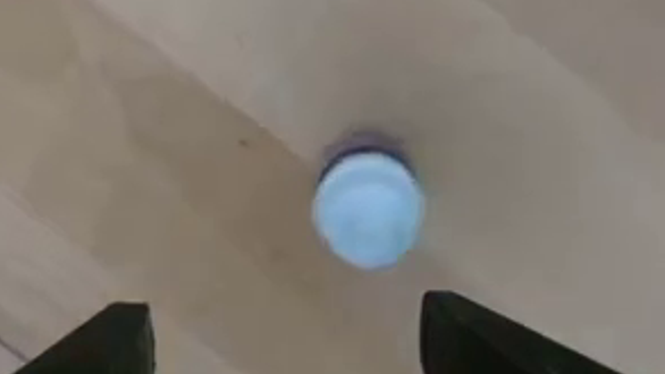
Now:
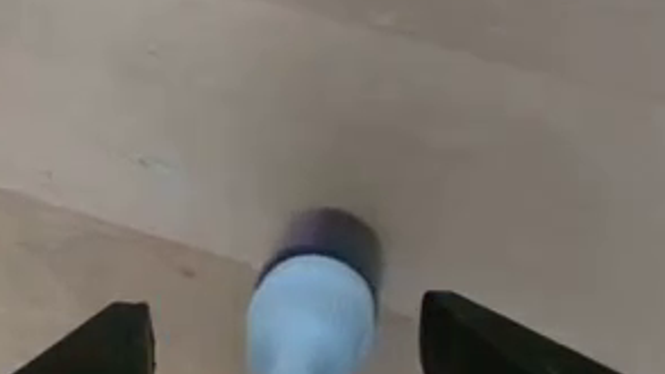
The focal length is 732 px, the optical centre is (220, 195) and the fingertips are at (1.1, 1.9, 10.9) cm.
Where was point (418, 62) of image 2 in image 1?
[501, 36]
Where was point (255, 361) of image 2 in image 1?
[317, 232]
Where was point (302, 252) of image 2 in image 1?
[371, 150]
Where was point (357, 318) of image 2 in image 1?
[412, 212]
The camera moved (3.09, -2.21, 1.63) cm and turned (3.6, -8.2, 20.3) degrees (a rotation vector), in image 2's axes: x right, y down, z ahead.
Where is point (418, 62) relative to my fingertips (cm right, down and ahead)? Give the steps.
In image 1: (501, 36)
Lens distortion: small
Corrected for the turn = (501, 36) rotated by (-3.6, 8.2, -20.3) degrees = (551, -35)
Shift in x = 551 − 418 = 133 px
Pixels from centre = 551 − 220 = 331 px
Depth = (focal length × move right − pixels from centre × move ahead) / shift = (732 × 3.09 − 331 × 1.63) / 133 = (2261.88 − 539.53) / 133 = 1722.35 / 133 = 12.9 cm
Right of the camera = (x − centre x) × depth / focal length = (418 − 220) × 12.9 / 732 = 3.5 cm
Down from the camera = (y − centre y) × depth / focal length = (62 − 195) × 12.9 / 732 = -2.3 cm
Offset = (right, down, depth) − fingertips = (3.5, -2.3, 12.9) − (1.1, 1.9, 10.9) = (2.4, -4.2, 2.0) cm
Would closing now pinch that exact spot? no
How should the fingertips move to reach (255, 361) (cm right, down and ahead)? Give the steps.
In image 1: (317, 232)
Lens distortion: small
Corrected for the turn = (317, 232) rotated by (-3.6, 8.2, -20.3) degrees = (440, 223)
Shift in x = 440 − 255 = 185 px
Pixels from centre = 440 − 220 = 220 px
Depth = (focal length × move right − pixels from centre × move ahead) / shift = (732 × 3.09 − 220 × 1.63) / 185 = (2261.88 − 358.6) / 185 = 1903.28 / 185 = 10.3 cm
Right of the camera = (x − centre x) × depth / focal length = (255 − 220) × 10.3 / 732 = 0.5 cm
Down from the camera = (y − centre y) × depth / focal length = (361 − 195) × 10.3 / 732 = 2.3 cm
Offset = (right, down, depth) − fingertips = (0.5, 2.3, 10.3) − (1.1, 1.9, 10.9) = (-0.6, 0.4, -0.6) cm
Would closing now pinch that exact spot? yes
